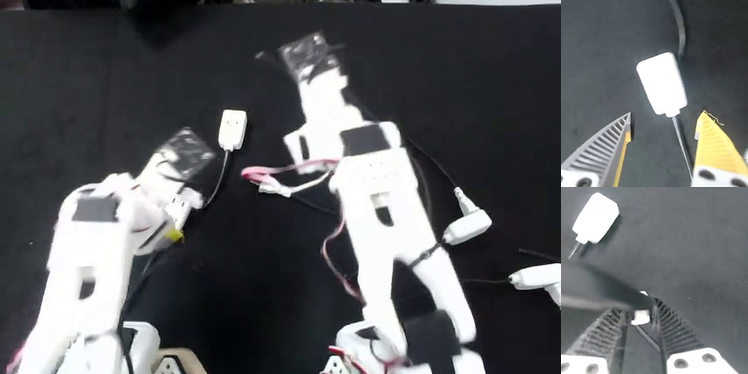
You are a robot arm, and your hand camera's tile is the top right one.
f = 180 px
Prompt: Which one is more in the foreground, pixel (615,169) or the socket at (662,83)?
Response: That's pixel (615,169).

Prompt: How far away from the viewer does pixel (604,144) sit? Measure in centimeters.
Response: It's roughly 9.5cm from the lens.

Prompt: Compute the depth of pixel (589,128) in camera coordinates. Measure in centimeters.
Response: Roughly 19.9cm.

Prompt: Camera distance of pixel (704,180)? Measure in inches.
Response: Its depth is about 2.9in.

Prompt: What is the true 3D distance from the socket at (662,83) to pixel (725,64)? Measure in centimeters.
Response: Around 6.2cm.

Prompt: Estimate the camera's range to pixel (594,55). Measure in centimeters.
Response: It's about 18.0cm away.

